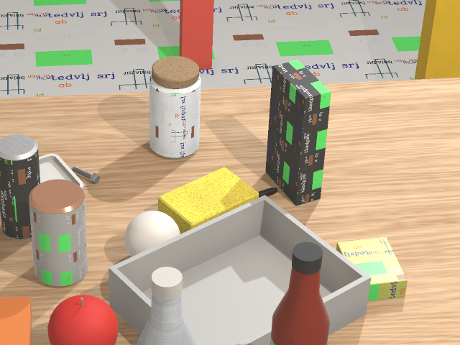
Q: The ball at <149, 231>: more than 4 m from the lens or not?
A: no
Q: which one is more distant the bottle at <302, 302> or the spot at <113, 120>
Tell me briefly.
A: The farther one is the spot at <113, 120>.
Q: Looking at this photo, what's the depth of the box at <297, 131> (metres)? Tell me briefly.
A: About 1.63 m.
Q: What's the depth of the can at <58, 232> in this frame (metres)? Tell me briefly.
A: Close to 1.49 m.
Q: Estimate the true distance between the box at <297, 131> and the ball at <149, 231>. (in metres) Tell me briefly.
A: Looks like 0.24 m.
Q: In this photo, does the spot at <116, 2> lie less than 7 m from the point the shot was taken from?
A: yes
